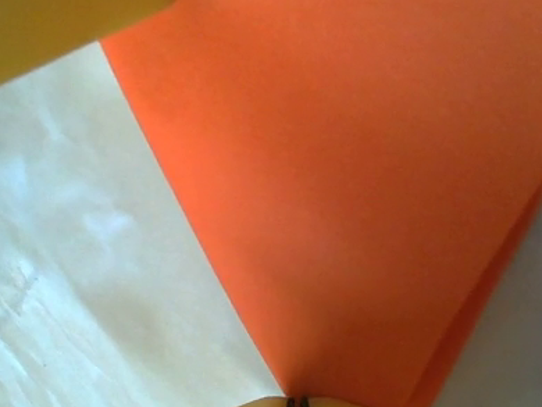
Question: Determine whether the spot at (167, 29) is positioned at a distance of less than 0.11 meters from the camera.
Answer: Yes.

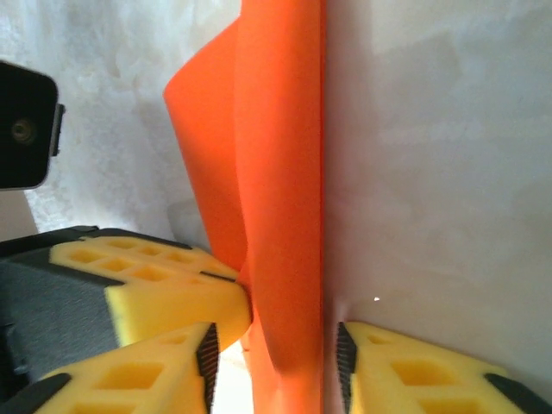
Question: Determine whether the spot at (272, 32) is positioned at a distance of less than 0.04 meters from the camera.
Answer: No.

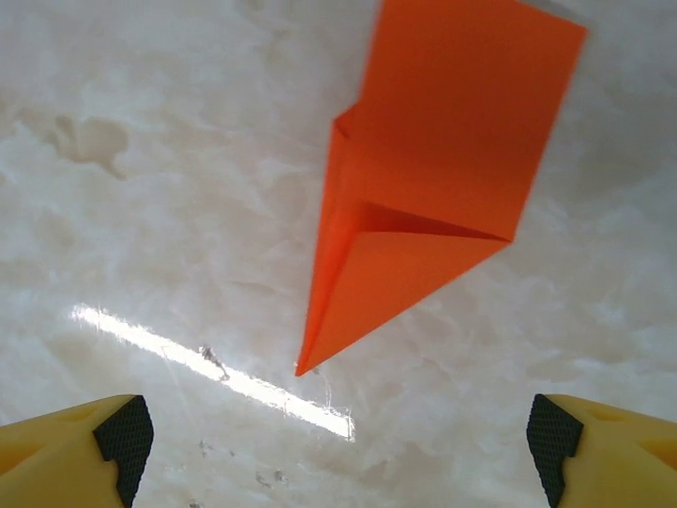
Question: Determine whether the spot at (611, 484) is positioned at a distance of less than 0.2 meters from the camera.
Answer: Yes.

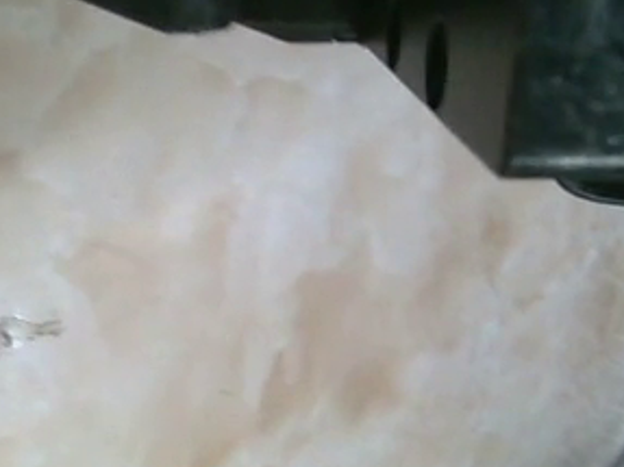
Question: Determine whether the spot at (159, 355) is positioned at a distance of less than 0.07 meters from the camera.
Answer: No.

